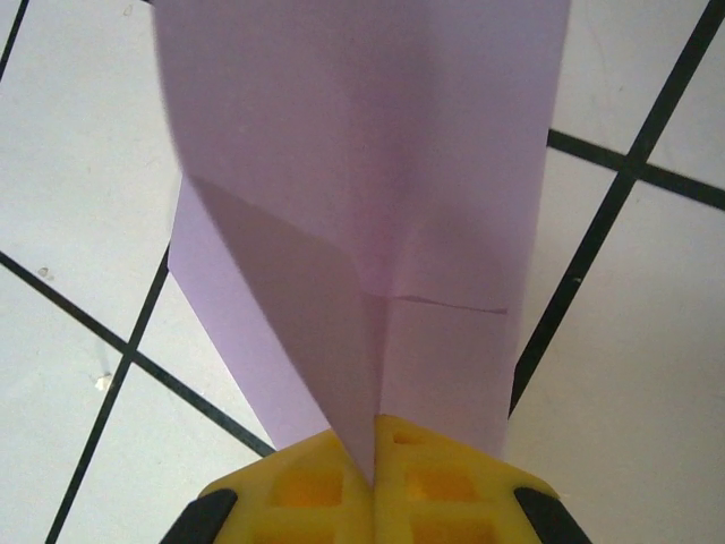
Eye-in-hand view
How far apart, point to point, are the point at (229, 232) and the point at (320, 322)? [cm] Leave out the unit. 3.8
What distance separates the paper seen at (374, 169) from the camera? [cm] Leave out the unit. 11.1
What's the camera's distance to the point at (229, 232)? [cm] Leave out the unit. 12.7
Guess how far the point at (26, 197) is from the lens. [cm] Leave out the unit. 15.3
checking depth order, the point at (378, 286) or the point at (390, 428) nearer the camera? point at (390, 428)
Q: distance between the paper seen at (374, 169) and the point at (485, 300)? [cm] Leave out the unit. 4.2
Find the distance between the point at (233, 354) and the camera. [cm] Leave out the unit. 12.3
